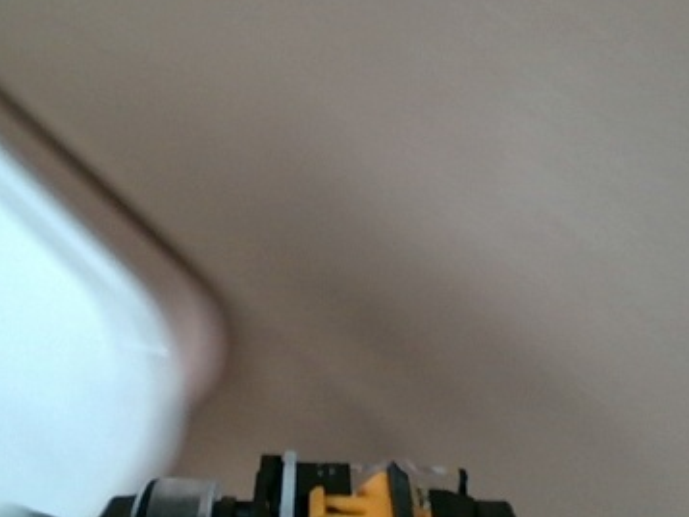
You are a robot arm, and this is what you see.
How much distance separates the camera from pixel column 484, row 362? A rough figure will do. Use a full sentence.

The distance between the lens and pixel column 484, row 362 is 41 cm.

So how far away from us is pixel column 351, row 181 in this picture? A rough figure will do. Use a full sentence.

The depth of pixel column 351, row 181 is 41 cm.

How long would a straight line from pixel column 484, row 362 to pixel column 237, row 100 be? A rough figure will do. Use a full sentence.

Pixel column 484, row 362 and pixel column 237, row 100 are 20 cm apart.

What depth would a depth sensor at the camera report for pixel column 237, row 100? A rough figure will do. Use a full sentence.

The camera's distance to pixel column 237, row 100 comes out to 42 cm.

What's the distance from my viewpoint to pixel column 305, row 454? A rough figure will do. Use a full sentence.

The depth at pixel column 305, row 454 is 43 cm.

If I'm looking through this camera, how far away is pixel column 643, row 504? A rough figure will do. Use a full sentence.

The depth at pixel column 643, row 504 is 40 cm.

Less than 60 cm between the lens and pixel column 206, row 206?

Yes.

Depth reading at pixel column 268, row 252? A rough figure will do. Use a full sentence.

Pixel column 268, row 252 appears at a camera distance of 43 cm.

